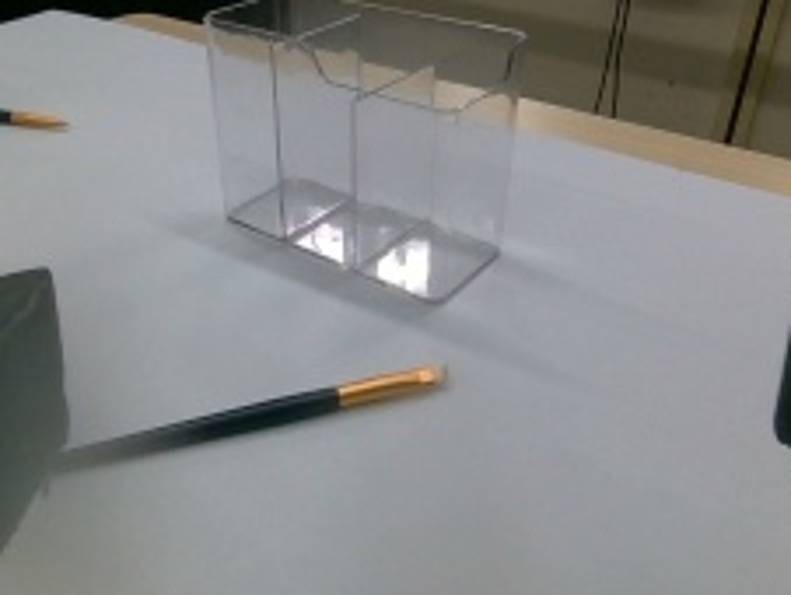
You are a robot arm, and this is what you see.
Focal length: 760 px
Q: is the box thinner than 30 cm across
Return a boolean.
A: true
